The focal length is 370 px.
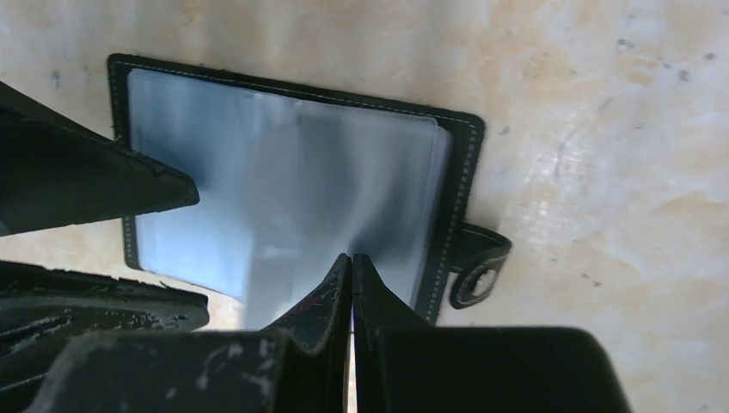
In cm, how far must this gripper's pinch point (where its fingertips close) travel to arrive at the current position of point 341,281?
4.0

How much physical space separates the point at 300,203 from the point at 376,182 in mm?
35

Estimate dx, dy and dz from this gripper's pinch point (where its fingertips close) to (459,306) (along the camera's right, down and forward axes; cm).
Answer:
(4.3, 2.0, 0.5)

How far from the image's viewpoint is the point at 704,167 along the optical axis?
122 mm

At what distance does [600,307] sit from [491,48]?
107 millimetres

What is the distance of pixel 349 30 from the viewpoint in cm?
13.7

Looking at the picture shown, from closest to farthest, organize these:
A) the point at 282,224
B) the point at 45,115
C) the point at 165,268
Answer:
the point at 45,115 < the point at 282,224 < the point at 165,268

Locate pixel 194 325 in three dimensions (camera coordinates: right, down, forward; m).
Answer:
(-0.054, 0.037, 0.118)

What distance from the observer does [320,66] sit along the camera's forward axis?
0.144 m

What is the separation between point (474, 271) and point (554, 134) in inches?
2.28

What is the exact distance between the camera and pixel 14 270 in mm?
85

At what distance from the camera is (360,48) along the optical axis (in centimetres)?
13.8

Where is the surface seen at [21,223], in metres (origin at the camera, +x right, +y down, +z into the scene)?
(-0.131, 0.005, 0.140)

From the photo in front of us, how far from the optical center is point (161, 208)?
15.8 centimetres

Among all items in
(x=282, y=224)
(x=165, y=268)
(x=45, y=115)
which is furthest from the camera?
(x=165, y=268)

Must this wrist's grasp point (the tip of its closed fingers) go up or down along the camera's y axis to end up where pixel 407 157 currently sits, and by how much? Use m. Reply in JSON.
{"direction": "up", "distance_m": 0.040}

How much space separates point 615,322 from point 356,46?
5.73 inches

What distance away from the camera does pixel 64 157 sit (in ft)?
0.425

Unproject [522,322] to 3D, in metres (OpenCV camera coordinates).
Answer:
(0.065, 0.047, 0.153)

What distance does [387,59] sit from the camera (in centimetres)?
13.7

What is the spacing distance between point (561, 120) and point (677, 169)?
0.135 ft

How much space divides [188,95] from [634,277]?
19.2 centimetres

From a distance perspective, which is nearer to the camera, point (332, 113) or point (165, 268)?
point (332, 113)

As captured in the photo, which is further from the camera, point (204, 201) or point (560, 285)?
point (204, 201)

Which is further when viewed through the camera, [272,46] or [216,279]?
[216,279]

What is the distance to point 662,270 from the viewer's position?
0.134 meters

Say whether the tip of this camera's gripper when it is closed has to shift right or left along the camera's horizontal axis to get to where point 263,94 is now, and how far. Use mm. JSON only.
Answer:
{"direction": "left", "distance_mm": 37}
